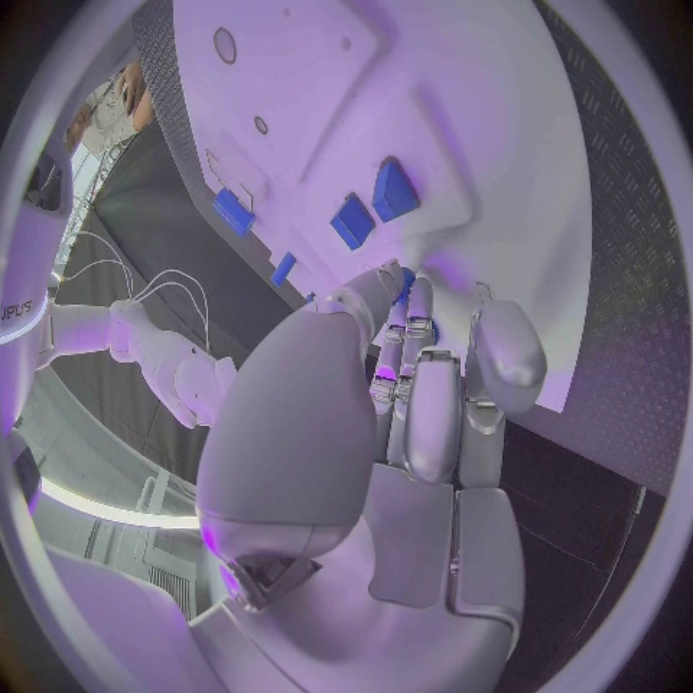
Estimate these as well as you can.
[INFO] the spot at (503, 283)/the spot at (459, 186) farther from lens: The spot at (503, 283).
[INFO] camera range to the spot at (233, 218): 0.23 m.
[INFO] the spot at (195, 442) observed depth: 1.07 m.
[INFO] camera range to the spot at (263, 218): 0.24 m.
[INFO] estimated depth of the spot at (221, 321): 1.16 m.
